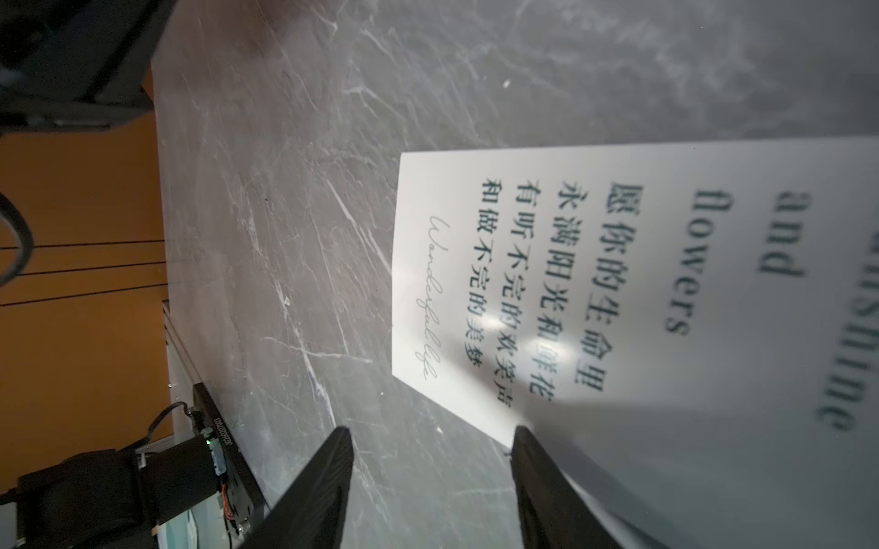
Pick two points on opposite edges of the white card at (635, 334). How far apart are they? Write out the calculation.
True size ≈ 9.4 cm
Edge pixels: (635, 145), (635, 525)
Size in pixels = 525 − 145 = 380 px
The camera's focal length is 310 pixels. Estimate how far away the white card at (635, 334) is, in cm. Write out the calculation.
Distance from the camera = focal length × true size / size in pixels = 310 × 9.4 / 380 = 7.7 cm
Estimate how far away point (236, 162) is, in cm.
24.3
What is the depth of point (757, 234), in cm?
6.3
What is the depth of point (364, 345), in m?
0.158
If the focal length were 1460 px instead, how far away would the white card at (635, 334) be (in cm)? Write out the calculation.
Distance from the camera = focal length × true size / size in pixels = 1460 × 9.4 / 380 = 36.1 cm
